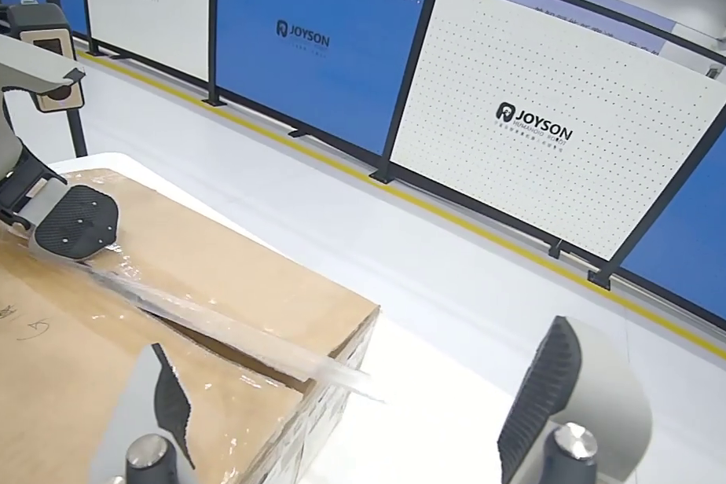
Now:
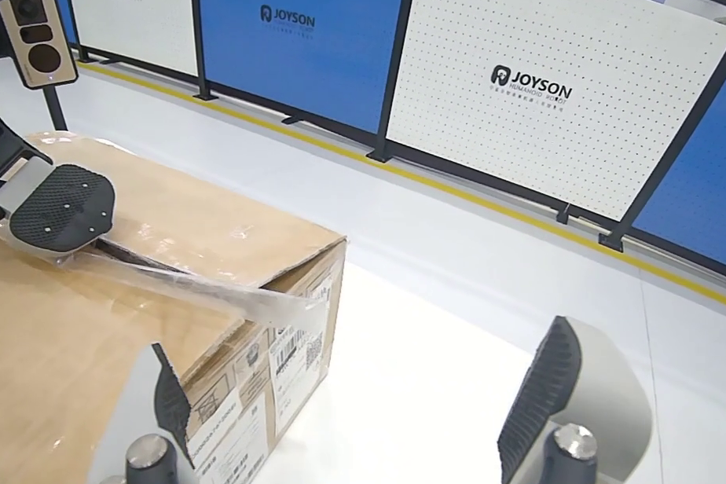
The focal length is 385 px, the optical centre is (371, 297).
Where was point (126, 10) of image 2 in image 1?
[141, 9]
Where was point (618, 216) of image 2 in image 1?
[608, 256]
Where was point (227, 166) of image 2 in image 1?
[231, 176]
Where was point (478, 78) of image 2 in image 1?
[484, 113]
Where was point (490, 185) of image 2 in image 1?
[487, 215]
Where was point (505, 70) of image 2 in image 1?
[510, 107]
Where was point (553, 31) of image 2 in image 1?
[559, 73]
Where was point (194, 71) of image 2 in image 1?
[204, 76]
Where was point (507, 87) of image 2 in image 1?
[511, 124]
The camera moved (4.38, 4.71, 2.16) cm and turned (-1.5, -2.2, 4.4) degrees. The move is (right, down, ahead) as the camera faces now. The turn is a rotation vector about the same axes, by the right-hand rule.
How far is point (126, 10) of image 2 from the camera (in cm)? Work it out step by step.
Same point in image 1: (141, 9)
Lens distortion: too large to triangulate
Estimated depth ≈ 213.0 cm
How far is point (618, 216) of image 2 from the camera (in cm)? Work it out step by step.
Same point in image 1: (608, 256)
Lens distortion: too large to triangulate
Estimated depth ≈ 208.8 cm
